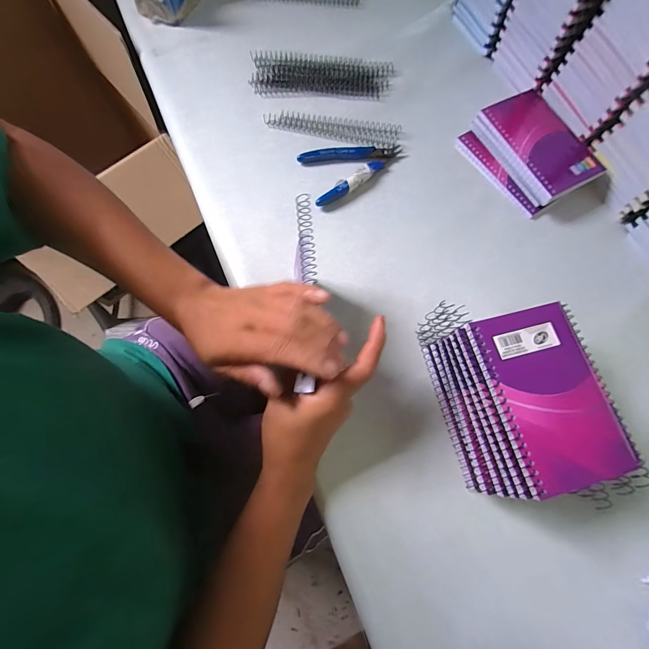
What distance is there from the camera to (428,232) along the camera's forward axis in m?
0.375

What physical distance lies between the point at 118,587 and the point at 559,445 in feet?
0.984

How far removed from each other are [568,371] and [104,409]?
13.79 inches

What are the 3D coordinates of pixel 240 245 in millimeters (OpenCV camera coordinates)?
(-90, -85, 359)

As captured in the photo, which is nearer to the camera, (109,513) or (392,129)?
(109,513)

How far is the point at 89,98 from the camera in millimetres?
554

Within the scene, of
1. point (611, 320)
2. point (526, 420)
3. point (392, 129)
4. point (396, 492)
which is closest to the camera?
point (526, 420)

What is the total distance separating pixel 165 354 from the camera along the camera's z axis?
0.429 metres

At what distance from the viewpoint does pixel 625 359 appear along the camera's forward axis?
34.4cm

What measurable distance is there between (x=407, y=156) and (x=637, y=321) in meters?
0.308

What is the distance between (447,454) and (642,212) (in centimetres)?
33.9

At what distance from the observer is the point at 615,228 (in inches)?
15.20

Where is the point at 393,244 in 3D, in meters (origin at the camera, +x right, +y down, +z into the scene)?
(0.076, -0.088, 0.368)

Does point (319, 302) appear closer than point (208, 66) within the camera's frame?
Yes

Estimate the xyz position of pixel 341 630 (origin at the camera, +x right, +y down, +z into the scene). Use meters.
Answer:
(0.048, 0.851, 0.933)

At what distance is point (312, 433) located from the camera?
0.816 feet

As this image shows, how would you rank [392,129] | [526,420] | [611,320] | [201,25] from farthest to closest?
[201,25] → [392,129] → [611,320] → [526,420]

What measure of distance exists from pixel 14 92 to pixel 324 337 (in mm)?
670

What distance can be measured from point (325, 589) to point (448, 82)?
119.5cm

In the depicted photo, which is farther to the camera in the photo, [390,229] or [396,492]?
[390,229]

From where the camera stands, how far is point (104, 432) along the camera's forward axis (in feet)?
0.770

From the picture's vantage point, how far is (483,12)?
1.411ft

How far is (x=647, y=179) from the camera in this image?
1.131 feet
